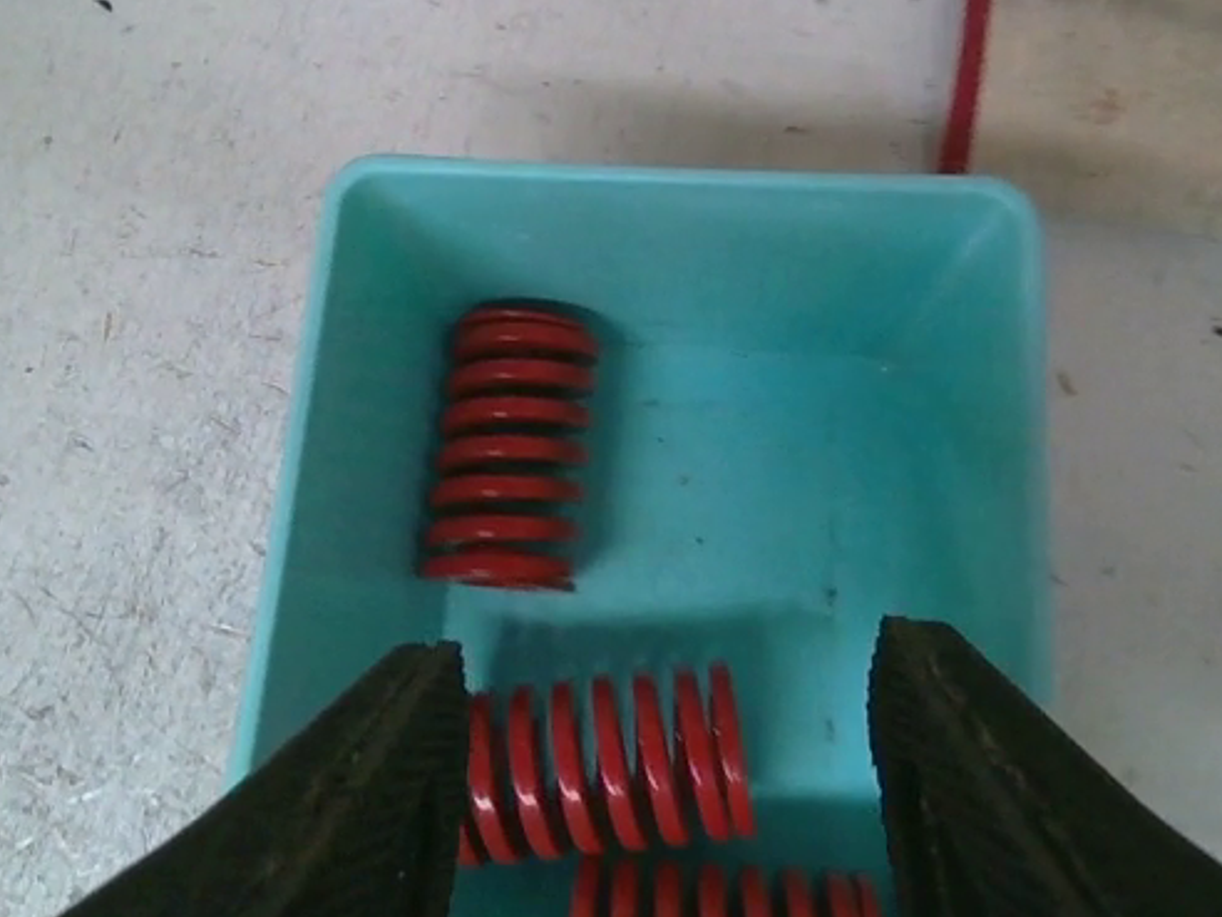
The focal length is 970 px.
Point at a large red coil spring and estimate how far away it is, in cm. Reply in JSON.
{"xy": [617, 806], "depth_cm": 15.8}
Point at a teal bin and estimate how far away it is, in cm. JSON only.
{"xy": [815, 441], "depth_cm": 20.2}
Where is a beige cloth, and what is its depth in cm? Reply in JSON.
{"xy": [1213, 63], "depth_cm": 20.7}
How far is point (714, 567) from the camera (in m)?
0.196
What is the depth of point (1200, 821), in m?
0.180
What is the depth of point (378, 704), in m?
0.074
